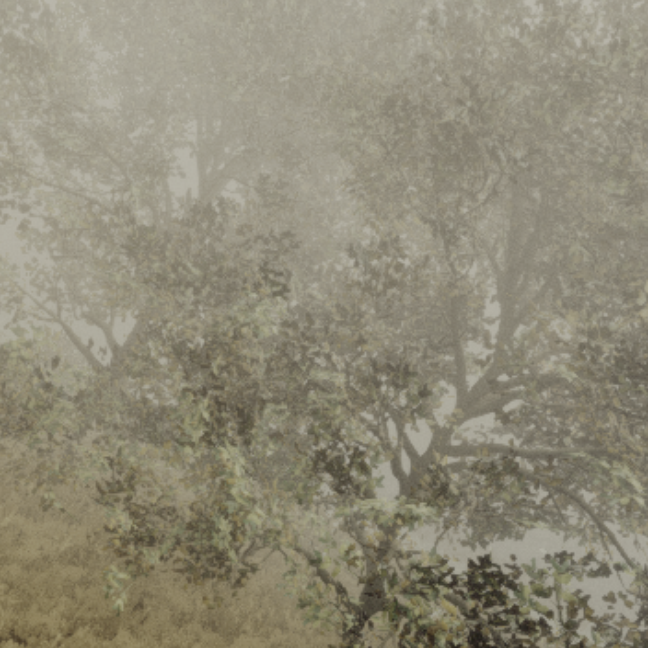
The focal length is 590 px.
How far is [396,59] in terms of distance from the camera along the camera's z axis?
1114 cm

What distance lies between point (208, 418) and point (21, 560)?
4683mm

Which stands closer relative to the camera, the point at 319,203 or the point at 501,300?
the point at 501,300

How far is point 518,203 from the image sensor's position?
10.6 meters

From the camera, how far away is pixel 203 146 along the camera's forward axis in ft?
45.4

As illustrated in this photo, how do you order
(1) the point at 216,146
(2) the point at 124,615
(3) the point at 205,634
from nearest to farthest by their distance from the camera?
1. (2) the point at 124,615
2. (3) the point at 205,634
3. (1) the point at 216,146

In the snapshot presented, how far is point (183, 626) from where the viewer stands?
9.71m

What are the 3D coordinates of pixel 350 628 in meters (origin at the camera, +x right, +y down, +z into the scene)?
(0.30, 3.94, 7.73)

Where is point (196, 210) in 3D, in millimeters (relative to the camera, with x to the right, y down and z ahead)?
(-2363, -2058, 10447)

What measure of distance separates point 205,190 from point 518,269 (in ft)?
23.5

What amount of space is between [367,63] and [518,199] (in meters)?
4.13

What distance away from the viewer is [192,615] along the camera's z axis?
33.5ft

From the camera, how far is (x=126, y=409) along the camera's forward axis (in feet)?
39.2

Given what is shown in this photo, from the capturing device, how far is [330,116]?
11.7 metres

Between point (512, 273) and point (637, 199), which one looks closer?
point (637, 199)

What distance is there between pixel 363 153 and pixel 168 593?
8.25m

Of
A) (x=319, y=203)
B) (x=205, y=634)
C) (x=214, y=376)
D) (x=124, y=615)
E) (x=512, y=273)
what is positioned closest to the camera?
(x=214, y=376)

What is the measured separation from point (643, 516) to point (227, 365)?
745 cm

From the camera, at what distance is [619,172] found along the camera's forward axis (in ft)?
27.7

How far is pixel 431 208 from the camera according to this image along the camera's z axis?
858cm

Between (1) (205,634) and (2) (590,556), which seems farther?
(1) (205,634)

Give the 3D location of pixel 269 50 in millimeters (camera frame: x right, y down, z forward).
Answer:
(-1188, -5651, 12119)

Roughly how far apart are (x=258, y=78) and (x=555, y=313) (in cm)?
703
